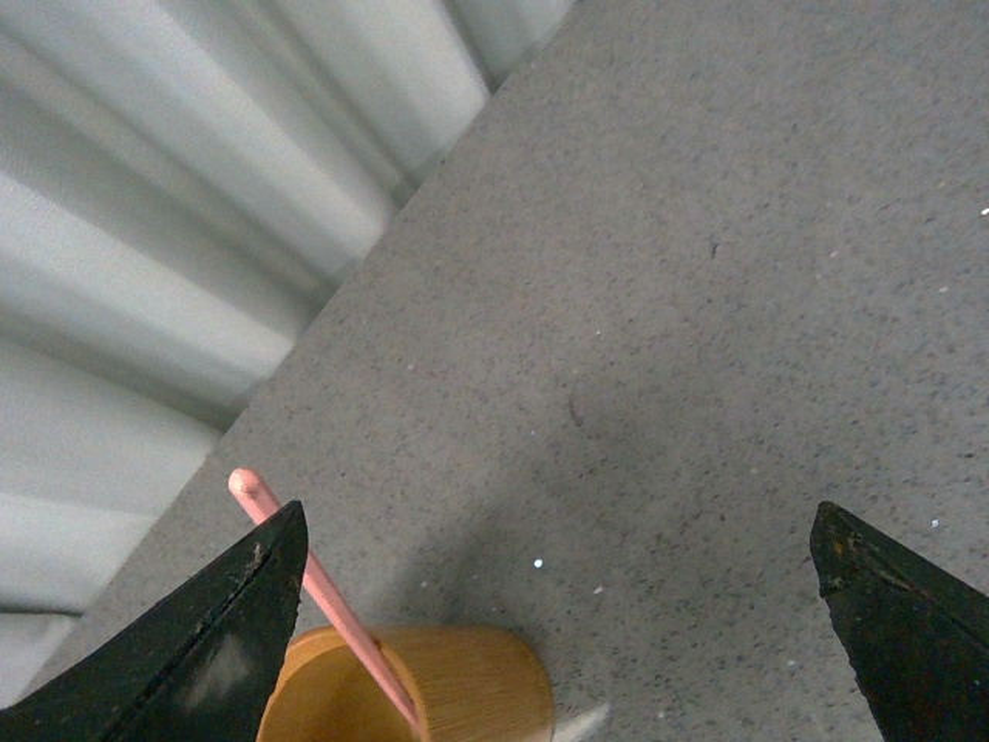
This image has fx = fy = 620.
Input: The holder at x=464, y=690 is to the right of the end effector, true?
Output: no
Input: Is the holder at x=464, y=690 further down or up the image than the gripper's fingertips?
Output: down
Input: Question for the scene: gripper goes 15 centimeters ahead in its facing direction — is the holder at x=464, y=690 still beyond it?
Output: no
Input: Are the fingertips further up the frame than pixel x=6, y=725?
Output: yes
